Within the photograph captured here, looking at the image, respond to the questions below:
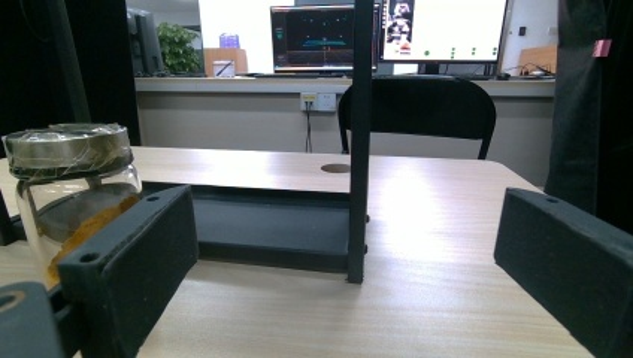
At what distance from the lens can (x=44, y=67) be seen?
54.09 inches

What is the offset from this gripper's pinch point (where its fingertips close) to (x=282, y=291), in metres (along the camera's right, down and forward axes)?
(-0.032, 0.076, 0.128)

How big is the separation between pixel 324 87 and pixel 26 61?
4.077 ft

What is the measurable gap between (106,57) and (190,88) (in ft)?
1.326

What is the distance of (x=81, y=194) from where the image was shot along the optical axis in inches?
7.09

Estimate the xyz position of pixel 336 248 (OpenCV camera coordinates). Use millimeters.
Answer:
(19, 59, 281)

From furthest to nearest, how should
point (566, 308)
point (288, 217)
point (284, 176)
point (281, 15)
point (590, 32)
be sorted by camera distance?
point (281, 15) → point (590, 32) → point (284, 176) → point (288, 217) → point (566, 308)

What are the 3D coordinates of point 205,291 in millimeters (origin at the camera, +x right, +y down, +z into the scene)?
(-80, 83, 240)

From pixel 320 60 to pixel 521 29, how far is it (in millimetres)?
3031

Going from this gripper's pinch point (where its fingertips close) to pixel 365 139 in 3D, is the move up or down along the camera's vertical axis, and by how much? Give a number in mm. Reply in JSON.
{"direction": "up", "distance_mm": 33}

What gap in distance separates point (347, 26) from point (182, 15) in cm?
300.9

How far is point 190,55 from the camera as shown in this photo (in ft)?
12.624

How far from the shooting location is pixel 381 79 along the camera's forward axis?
3.138 feet

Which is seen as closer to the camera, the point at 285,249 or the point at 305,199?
the point at 285,249

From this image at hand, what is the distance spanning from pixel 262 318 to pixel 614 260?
0.192m

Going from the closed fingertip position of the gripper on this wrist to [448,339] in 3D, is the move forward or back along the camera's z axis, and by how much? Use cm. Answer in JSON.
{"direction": "forward", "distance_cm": 8.6}

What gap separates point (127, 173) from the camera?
19.9 cm

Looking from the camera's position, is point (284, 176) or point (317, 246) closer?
point (317, 246)

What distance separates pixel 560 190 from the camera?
1231 mm

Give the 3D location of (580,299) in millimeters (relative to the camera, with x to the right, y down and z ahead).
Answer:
(58, 26, 70)

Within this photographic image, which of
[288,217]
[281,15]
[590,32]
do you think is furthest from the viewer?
[281,15]

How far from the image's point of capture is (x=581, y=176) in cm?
117.9

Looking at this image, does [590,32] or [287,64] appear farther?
[287,64]

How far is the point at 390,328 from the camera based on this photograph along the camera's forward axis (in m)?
0.206

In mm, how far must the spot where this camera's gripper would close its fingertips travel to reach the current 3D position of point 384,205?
301

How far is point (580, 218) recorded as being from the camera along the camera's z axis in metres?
0.075

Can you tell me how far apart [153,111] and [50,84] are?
0.453m
